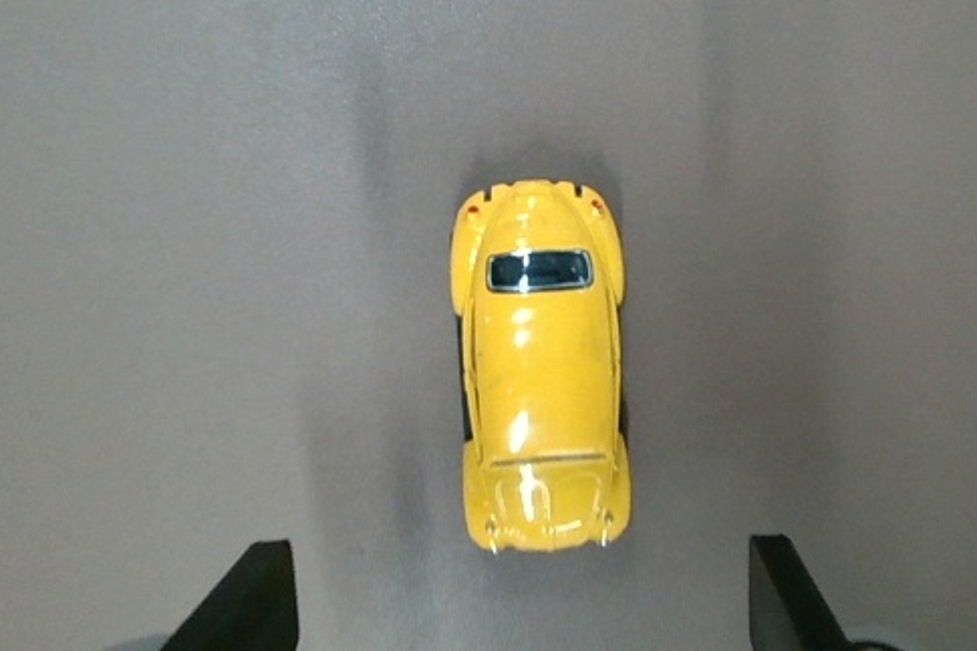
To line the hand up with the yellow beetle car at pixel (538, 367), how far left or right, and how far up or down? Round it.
Right by 0 cm, then up by 3 cm.
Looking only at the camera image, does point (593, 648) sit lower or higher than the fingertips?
Lower.
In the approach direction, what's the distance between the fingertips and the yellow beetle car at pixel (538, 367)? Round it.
About 4 cm.
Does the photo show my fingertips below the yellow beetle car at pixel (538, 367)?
Yes.
